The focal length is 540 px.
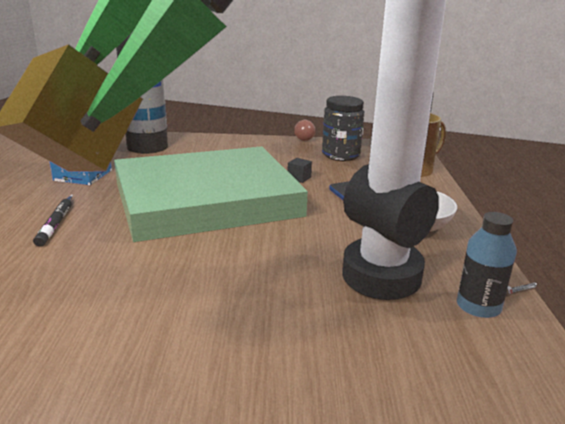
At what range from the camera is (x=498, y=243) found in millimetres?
546

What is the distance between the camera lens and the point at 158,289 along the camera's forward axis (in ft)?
2.024

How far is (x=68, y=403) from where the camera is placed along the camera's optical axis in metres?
0.465

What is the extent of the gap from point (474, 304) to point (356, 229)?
0.740 feet

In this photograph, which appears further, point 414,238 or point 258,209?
point 258,209

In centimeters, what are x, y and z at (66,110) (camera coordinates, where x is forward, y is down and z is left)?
(32.2, -5.9, 12.6)

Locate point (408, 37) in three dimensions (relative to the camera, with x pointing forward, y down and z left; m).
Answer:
(0.497, -0.164, -0.118)

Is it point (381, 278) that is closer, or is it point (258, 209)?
point (381, 278)

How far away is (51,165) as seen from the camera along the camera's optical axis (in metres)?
0.874

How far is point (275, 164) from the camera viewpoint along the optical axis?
865 mm

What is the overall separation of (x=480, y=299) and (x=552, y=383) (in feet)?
0.367

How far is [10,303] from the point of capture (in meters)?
0.590

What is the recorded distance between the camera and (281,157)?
1.016 meters

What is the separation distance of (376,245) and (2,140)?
802 millimetres

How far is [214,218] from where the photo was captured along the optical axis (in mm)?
739

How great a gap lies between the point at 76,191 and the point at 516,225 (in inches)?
76.32

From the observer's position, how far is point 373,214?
0.575 metres

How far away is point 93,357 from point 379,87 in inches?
15.00

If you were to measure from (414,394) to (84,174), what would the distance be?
2.045 feet

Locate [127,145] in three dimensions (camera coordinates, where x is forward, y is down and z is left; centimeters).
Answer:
(102.2, -12.5, 28.8)
